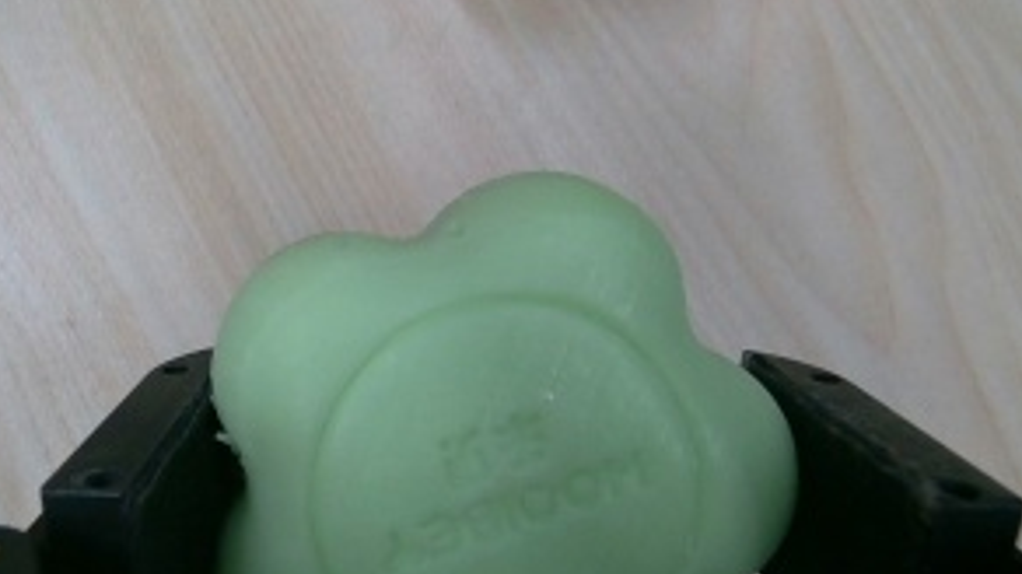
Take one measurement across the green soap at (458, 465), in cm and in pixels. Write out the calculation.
Real size ≈ 5.6 cm
Edge pixels: (246, 465), (792, 465)
Apparent size = 792 − 246 = 546 px
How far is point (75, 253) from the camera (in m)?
0.146
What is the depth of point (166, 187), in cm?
14.7
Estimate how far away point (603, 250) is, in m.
0.072
